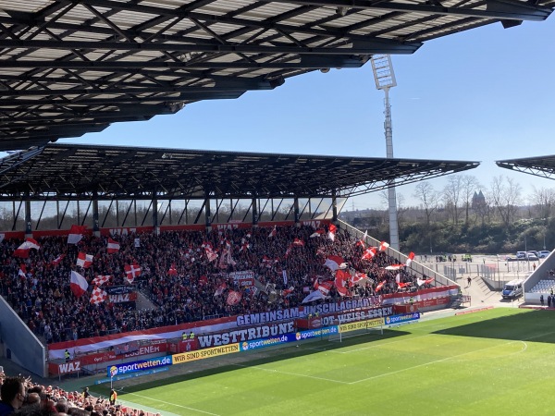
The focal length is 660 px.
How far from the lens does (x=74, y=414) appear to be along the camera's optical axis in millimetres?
6234

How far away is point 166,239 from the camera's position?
50.8 metres

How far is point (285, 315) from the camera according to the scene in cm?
4566

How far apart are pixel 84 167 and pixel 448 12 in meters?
31.8

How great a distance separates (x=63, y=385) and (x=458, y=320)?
94.9 ft

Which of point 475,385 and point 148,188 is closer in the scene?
point 475,385

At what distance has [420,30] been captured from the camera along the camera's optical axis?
1437 centimetres

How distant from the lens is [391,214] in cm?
7194

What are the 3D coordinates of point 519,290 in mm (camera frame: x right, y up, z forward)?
(21478, -7351, 58500)

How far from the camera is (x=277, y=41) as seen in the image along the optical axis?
1401 centimetres

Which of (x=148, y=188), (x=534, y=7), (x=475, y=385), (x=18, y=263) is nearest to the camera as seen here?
(x=534, y=7)

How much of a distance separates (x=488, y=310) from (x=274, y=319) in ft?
63.2

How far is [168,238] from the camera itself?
2010 inches

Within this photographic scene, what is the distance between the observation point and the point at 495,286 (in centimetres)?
6288

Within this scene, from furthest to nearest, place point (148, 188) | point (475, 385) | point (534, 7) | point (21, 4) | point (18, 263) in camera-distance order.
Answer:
point (148, 188) > point (18, 263) > point (475, 385) > point (534, 7) > point (21, 4)

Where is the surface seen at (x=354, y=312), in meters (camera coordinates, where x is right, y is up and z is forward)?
(5.61, -7.56, 47.88)

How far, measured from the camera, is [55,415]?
479 centimetres

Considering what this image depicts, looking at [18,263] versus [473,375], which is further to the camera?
[18,263]

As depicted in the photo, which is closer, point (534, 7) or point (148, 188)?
point (534, 7)

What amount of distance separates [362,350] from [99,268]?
1809 cm

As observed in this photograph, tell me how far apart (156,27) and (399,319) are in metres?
38.1

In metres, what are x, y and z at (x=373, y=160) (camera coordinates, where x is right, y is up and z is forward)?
(7.28, 3.62, 50.12)

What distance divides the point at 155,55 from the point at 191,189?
3916 centimetres
